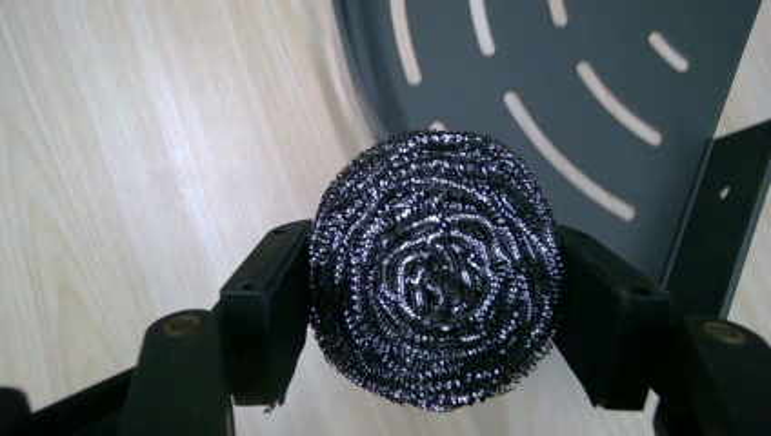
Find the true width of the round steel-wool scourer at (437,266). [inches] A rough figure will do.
about 2 in
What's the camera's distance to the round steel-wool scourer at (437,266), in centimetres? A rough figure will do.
about 7 cm
